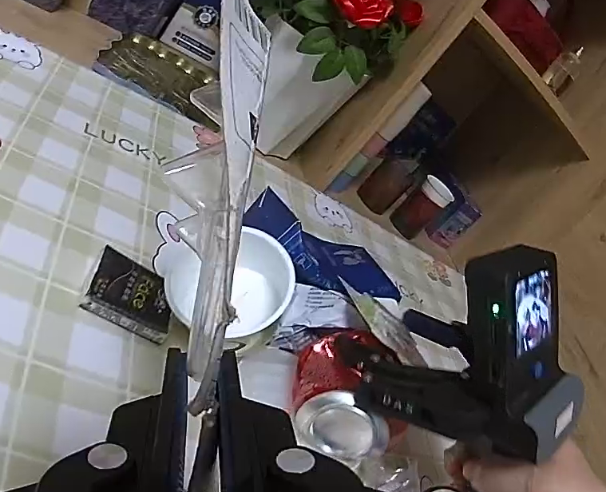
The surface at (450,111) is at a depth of 110 cm.
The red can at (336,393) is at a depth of 32 cm.
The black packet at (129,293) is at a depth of 32 cm.
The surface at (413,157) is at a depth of 110 cm.
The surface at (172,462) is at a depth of 7 cm.
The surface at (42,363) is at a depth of 25 cm.
